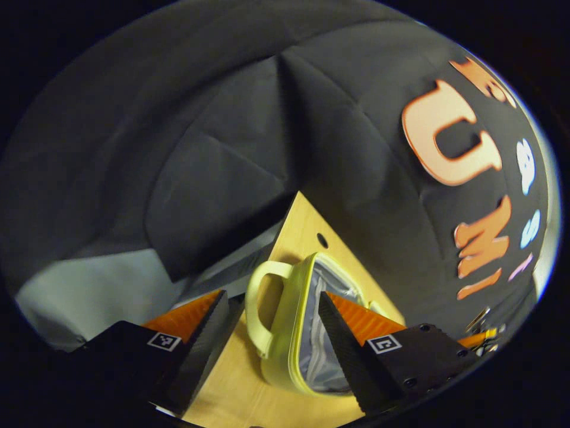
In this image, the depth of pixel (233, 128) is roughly 472 mm.
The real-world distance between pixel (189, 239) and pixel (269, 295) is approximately 569 mm.
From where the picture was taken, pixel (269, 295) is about 228 mm away.
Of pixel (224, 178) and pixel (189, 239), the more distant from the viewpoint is pixel (189, 239).
